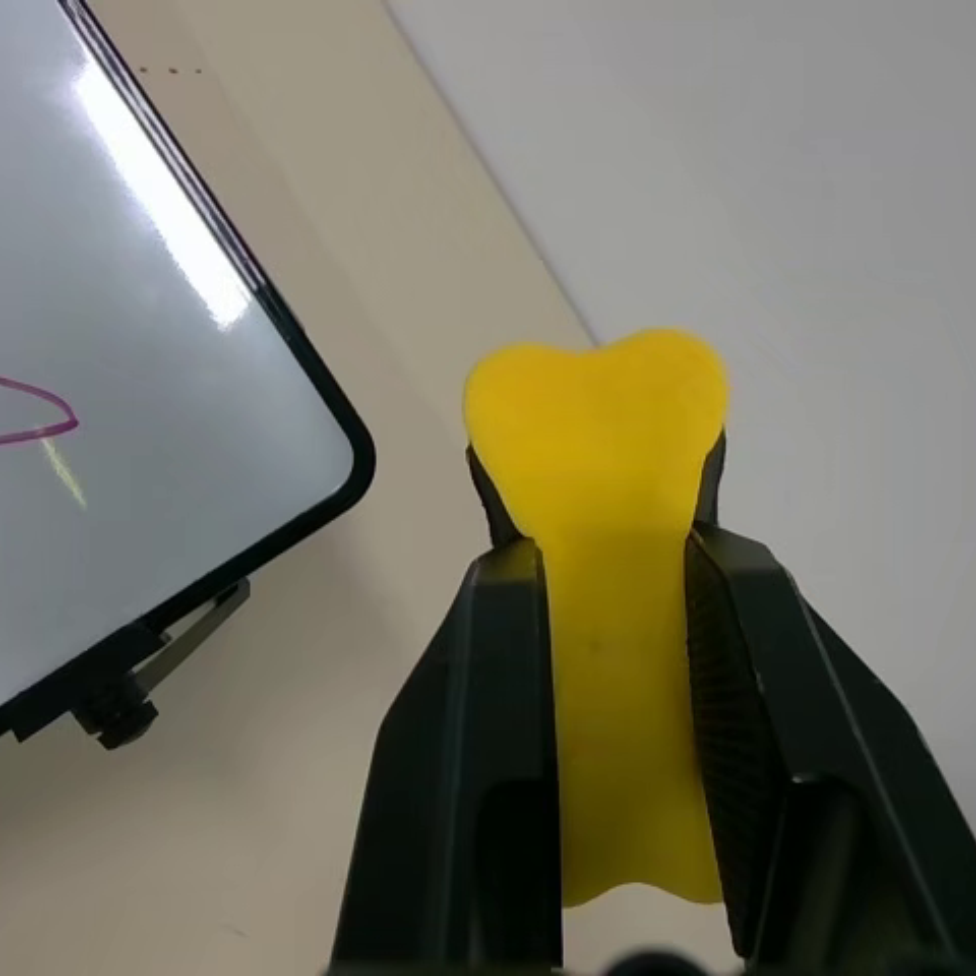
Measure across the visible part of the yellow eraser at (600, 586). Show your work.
Real size ≈ 6.4 cm
Opposite edges: (594, 350), (609, 884)
Apparent size = √((609 − 594)² + (884 − 350)²) = 534 px
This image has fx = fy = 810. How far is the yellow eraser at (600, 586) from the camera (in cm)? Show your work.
Depth = focal length × real size / apparent size = 810 × 6.4 / 534 = 9.7 cm
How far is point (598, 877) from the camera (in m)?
0.084
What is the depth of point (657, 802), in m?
0.087
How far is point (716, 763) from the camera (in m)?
0.078
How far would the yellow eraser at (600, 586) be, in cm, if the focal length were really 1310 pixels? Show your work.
Depth = focal length × real size / apparent size = 1310 × 6.4 / 534 = 15.7 cm
